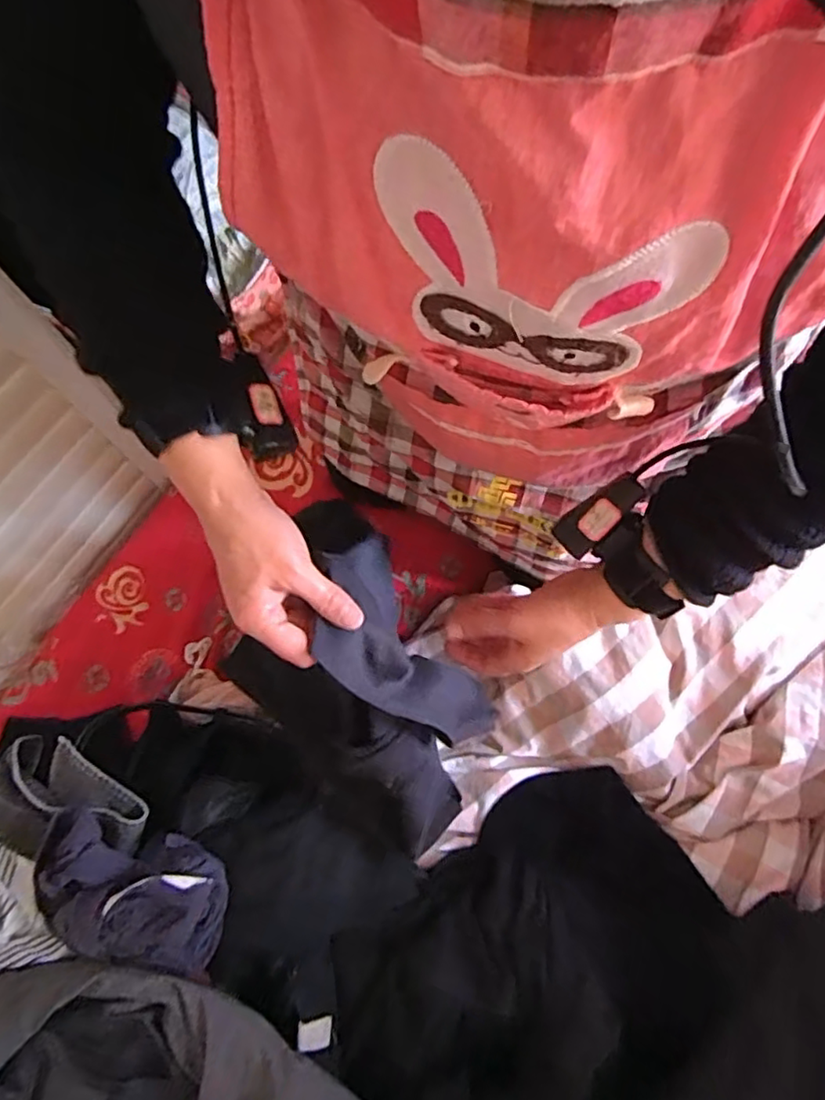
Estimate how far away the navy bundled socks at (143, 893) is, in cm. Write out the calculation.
Opposite edges: (34, 871), (224, 926)
Actual span ≈ 19.1 cm
Apparent span = √((224 - 34)² + (926 - 871)²) = 198 px
Focal length ≈ 620 px
Distance = focal length · actual span / apparent span = 620 · 19.1 / 198 = 59.8 cm
